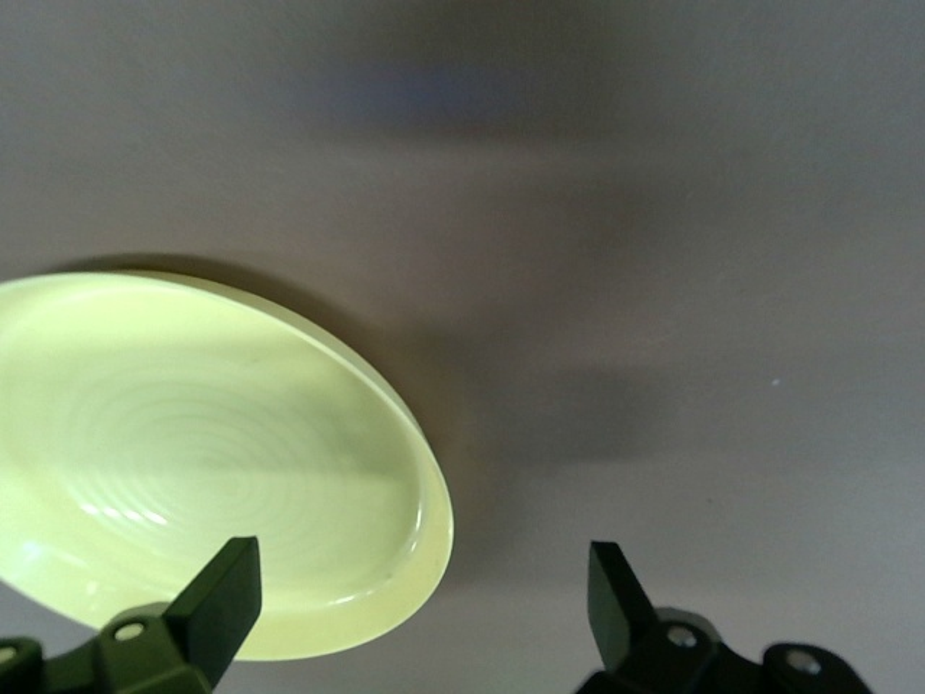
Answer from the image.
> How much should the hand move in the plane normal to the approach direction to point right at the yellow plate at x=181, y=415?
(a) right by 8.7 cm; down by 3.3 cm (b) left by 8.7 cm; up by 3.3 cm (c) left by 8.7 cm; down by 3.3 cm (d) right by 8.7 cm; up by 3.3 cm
b
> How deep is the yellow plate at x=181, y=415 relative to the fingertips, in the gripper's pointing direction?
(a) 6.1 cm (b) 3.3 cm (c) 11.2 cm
b
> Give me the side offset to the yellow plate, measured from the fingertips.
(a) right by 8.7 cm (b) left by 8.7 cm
b
